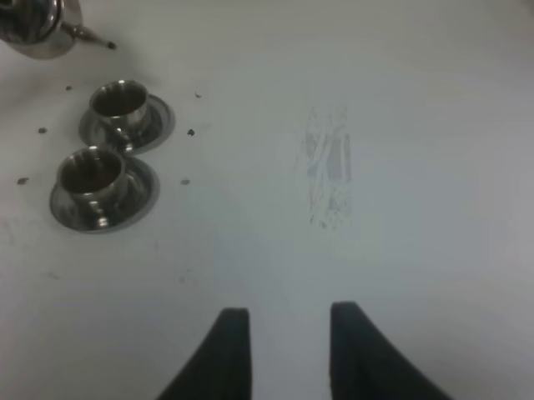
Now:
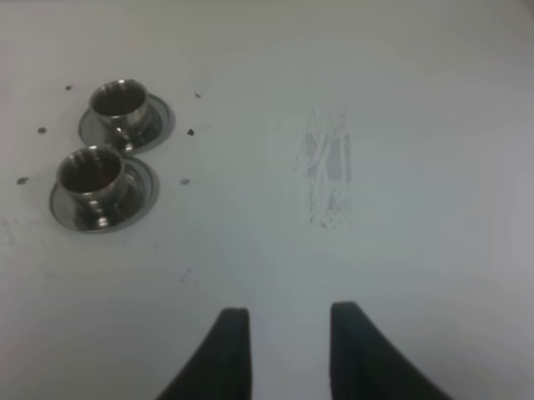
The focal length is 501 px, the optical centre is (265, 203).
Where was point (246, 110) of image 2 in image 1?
[246, 110]
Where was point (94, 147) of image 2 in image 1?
[95, 148]
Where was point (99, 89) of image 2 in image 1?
[100, 89]
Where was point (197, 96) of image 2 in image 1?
[197, 96]
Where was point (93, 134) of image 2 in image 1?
[93, 134]
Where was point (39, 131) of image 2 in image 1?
[39, 131]
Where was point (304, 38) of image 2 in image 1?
[303, 39]
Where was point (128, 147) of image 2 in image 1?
[129, 148]
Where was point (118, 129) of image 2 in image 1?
[119, 129]
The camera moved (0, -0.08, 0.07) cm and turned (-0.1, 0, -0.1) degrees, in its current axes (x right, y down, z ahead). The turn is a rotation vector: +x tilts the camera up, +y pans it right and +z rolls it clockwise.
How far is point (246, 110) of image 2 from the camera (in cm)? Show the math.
In image 1: (246, 110)
Lens distortion: small
Corrected for the turn = (246, 110) rotated by (0.1, 0, 0.1) degrees = (246, 109)
Parallax in y = 109 - 110 = -1 px, too small to triangulate
Depth ≈ 55.0 cm
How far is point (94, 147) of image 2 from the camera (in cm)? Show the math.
In image 1: (95, 148)
Lens distortion: small
Corrected for the turn = (95, 148) rotated by (0.1, 0, 0.1) degrees = (95, 147)
Parallax in x = 95 - 94 = 1 px, too small to triangulate
Depth ≈ 46.1 cm
